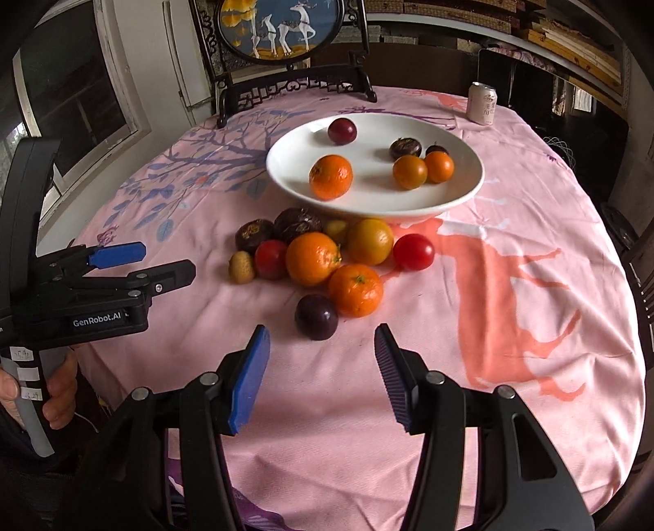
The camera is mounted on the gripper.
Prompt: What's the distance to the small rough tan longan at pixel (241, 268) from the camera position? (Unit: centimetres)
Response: The depth is 19.3 centimetres.

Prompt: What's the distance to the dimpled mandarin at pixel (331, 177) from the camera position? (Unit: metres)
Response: About 0.221 metres.

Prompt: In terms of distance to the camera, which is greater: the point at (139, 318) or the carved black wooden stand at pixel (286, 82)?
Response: The carved black wooden stand at pixel (286, 82) is more distant.

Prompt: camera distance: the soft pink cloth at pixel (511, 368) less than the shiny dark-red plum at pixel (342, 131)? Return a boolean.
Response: true

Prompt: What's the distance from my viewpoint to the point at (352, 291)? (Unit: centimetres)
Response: The camera is 16.0 centimetres from the point at (352, 291).

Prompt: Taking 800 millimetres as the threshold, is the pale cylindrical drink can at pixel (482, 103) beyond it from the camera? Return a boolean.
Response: false

